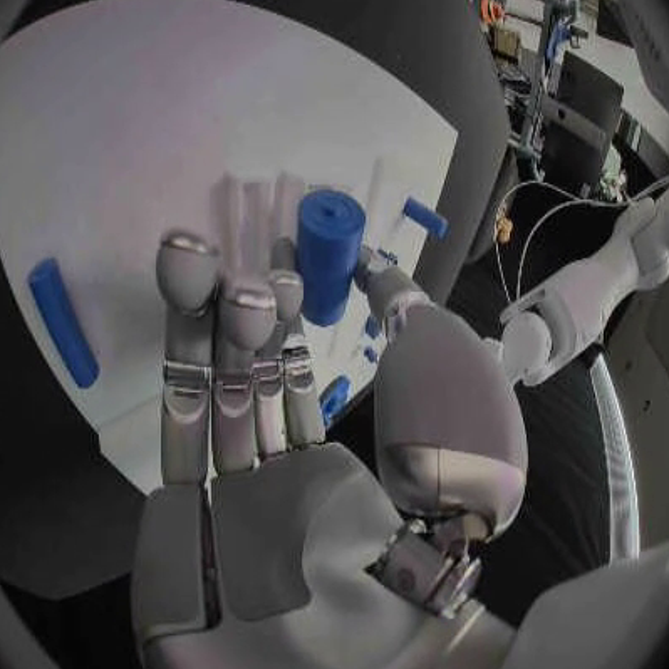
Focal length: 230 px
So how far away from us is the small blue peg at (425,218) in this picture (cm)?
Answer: around 18.6 cm
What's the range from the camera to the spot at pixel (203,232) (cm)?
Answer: around 9.5 cm
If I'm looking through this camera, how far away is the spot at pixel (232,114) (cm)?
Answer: around 7.4 cm
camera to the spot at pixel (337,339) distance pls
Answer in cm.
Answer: around 25.0 cm
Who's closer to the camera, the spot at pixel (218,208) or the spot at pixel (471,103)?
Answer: the spot at pixel (218,208)
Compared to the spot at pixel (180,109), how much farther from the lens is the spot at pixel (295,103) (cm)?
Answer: around 3.1 cm
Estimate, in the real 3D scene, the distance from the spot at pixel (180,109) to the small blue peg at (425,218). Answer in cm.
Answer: around 19.3 cm
